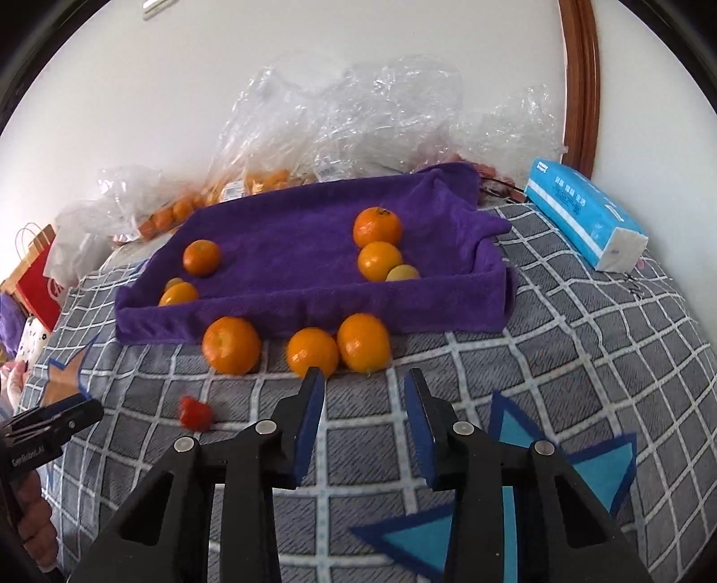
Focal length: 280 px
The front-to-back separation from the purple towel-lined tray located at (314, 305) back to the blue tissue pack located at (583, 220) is 1.3 in.
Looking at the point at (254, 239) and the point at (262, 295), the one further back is the point at (254, 239).
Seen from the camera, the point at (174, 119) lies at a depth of 13.7 in.
